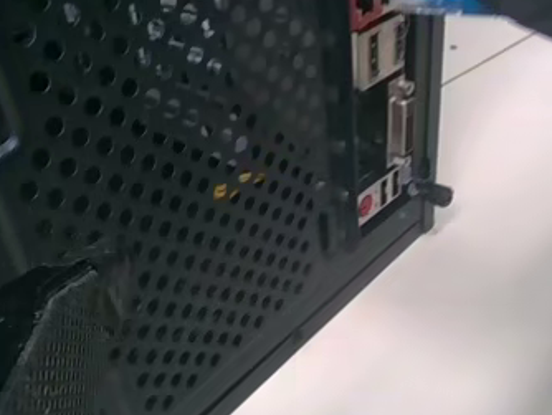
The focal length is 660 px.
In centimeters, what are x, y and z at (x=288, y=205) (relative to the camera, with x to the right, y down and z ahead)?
(0.4, 0.0, 21.5)

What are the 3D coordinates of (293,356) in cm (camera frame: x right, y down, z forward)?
(0.7, 5.7, 24.9)

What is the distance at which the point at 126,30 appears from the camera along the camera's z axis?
148 mm

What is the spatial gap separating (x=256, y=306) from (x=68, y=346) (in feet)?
0.467

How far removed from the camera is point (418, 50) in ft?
0.803

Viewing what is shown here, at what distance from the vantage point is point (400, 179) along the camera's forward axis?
0.269 meters

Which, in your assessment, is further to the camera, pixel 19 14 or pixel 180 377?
pixel 180 377

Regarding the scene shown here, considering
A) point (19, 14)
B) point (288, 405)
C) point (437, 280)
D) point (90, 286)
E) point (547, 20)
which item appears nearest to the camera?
point (90, 286)

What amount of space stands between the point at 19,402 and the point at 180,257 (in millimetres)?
118

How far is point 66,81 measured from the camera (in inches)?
5.57

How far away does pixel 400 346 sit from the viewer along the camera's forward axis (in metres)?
0.249

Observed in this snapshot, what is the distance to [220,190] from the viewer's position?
0.619 feet

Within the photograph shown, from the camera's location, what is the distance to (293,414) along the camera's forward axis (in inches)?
9.00

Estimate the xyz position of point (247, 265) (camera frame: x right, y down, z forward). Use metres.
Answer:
(-0.009, 0.019, 0.208)

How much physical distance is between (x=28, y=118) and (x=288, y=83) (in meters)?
0.081

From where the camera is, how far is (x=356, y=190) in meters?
0.241

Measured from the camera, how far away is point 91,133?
15.0cm

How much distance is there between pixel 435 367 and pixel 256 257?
82 millimetres

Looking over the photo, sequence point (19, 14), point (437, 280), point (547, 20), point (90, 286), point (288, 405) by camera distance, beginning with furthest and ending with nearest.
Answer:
point (437, 280)
point (288, 405)
point (547, 20)
point (19, 14)
point (90, 286)

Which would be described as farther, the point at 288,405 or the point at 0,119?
the point at 288,405

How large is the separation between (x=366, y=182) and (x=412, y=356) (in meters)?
0.068

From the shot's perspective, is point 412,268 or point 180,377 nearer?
point 180,377
